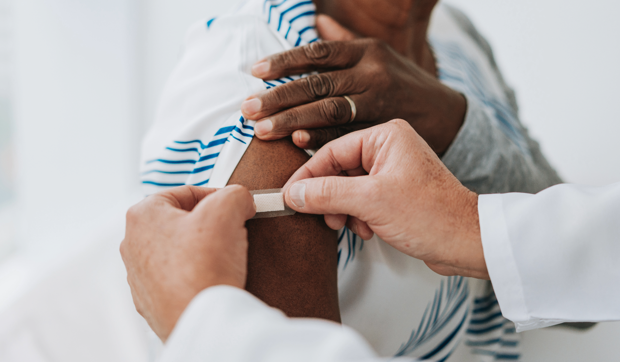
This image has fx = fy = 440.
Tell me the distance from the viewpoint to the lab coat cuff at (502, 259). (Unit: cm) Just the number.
41.1

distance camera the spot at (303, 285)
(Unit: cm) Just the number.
41.3

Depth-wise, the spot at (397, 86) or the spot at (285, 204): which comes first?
spot at (285, 204)

